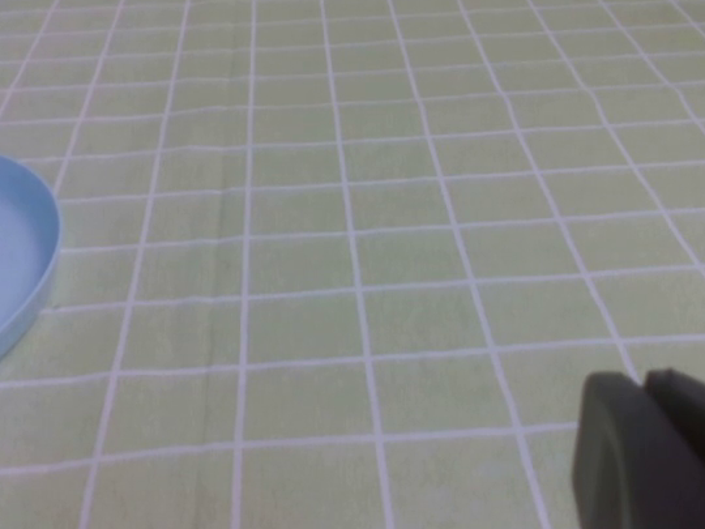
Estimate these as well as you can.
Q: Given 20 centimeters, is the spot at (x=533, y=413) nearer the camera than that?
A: nope
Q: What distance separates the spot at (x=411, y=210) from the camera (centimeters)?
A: around 39.9 centimeters
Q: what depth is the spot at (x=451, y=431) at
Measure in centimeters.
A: around 29.2 centimeters
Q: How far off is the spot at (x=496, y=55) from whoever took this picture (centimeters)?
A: around 52.9 centimeters
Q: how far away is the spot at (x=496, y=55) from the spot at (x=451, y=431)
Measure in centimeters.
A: around 31.5 centimeters
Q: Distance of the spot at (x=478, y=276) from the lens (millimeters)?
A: around 360 millimeters
